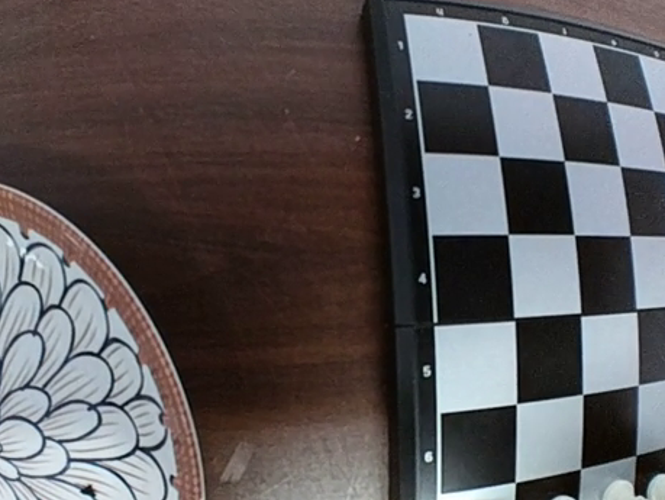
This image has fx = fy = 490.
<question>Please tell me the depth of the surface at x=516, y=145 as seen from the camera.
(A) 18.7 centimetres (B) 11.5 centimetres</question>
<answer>A</answer>
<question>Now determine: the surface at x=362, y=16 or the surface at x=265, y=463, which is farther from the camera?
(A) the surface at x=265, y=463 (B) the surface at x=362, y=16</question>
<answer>B</answer>
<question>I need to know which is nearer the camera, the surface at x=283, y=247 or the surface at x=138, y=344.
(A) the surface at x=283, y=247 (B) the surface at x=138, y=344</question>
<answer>B</answer>
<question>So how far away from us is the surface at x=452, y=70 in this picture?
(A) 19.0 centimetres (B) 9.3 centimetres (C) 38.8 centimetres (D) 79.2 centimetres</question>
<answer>A</answer>
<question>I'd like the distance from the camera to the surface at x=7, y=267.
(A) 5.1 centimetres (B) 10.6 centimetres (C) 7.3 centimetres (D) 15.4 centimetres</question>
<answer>D</answer>
